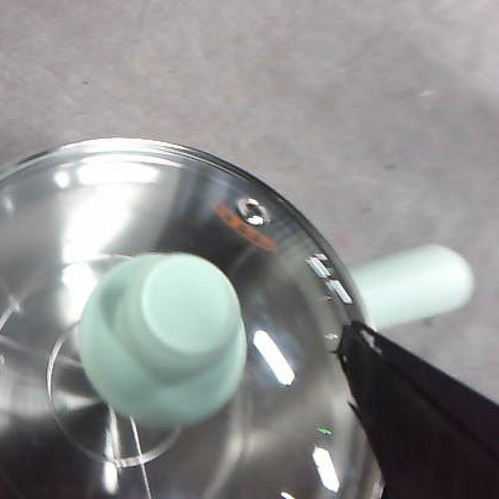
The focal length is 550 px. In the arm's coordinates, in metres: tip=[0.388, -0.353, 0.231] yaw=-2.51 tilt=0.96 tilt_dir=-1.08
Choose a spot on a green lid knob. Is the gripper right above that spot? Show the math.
Green lid knob: pixel (163, 336)
Spot straight below the gripper: (162, 363)
Gap right in the picture ≈ -0.001 m
Gap up in the picture ≈ 0.005 m
Picture right, in the arm's axes = (cos(yaw), sin(yaw)) = (cos(-2.51), sin(-2.51)) = (-0.807, -0.590)
Picture up, in the arm's axes = (-sin(yaw), cos(yaw)) = (0.590, -0.807)
Move = gap right × picture right + gap up × picture up = -0.001 × (-0.807, -0.590) + 0.005 × (0.590, -0.807) = (0.004, -0.003) m
Target = tip + move = (0.388, -0.353) + (0.004, -0.003) = (0.392, -0.356) m
Distance to move = √(0.004² + (-0.003)²) = 0.005 m
Lined up (within 0.02 m)? 0.005 < 0.02, so yes
